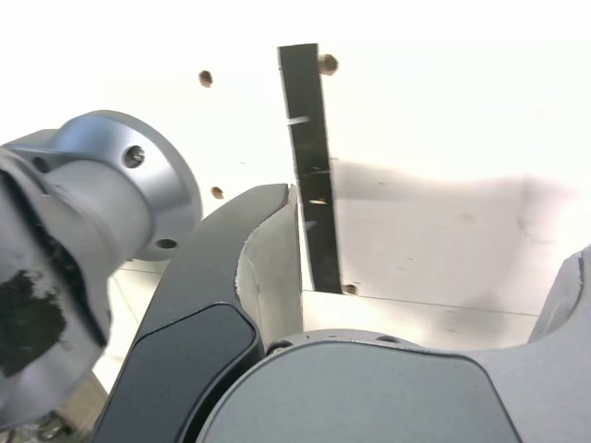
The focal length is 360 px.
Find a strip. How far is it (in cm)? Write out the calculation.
Location: (309, 157)
Endpoints: (295, 171), (330, 167)
Size in pixels = √((330 - 295)² + (171 - 167)²) = 35 px
Physical size ≈ 1.9 cm
Depth = focal length · physical size / size in pixels = 360 · 1.9 / 35 = 19.5 cm
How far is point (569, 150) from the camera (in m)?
0.156
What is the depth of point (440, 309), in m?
0.223
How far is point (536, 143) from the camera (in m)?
0.158
